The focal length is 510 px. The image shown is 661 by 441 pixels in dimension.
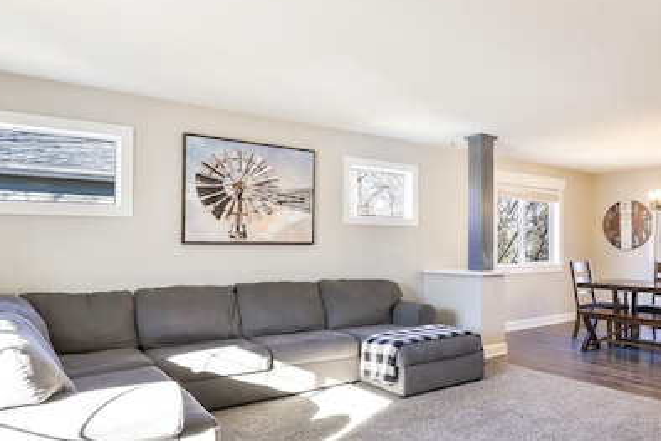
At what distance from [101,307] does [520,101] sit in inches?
140

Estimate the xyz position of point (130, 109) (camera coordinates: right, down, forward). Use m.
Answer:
(-1.54, -0.86, 4.33)

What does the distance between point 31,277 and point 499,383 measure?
3.59 m

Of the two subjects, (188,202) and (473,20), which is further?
(188,202)

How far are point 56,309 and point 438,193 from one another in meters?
4.01

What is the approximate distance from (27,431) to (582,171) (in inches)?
300

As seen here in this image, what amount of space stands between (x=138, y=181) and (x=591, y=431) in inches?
148

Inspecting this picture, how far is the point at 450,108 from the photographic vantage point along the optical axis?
4.30m

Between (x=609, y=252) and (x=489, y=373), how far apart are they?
4352 mm

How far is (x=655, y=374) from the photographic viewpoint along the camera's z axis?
4094 mm

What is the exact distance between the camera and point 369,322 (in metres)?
4.87

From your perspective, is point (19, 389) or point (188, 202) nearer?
point (19, 389)

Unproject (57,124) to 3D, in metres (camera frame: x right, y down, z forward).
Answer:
(-1.93, -0.68, 4.05)

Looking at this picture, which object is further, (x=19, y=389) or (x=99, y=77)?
(x=99, y=77)

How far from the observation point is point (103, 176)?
4205 millimetres

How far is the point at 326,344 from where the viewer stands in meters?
4.02

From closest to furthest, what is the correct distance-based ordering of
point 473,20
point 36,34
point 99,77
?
point 473,20 < point 36,34 < point 99,77

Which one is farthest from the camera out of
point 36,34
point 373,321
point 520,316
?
point 520,316

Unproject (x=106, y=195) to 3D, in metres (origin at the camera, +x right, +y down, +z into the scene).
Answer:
(-1.68, -0.18, 4.21)

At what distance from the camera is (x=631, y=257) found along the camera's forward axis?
23.3ft

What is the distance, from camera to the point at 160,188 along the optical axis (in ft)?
14.5

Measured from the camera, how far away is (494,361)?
4.80 m

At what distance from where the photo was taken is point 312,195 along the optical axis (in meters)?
5.11
